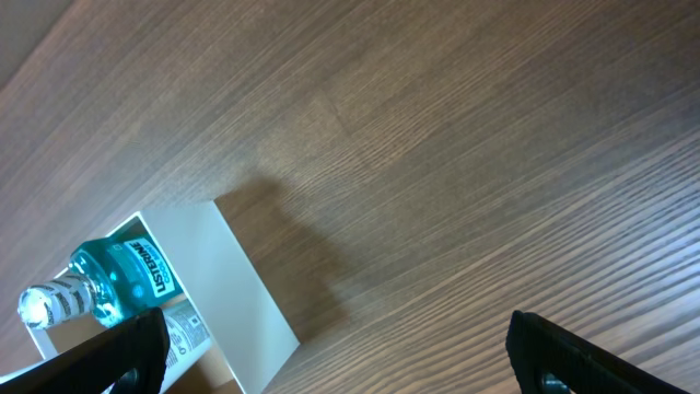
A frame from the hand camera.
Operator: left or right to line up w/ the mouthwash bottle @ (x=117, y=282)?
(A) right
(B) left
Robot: B
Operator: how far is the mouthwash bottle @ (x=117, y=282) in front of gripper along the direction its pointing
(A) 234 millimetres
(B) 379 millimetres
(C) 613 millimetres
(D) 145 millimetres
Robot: D
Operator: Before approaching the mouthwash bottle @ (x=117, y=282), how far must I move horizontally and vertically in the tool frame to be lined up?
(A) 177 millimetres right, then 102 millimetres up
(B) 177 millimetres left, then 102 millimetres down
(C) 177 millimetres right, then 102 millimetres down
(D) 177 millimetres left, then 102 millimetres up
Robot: B
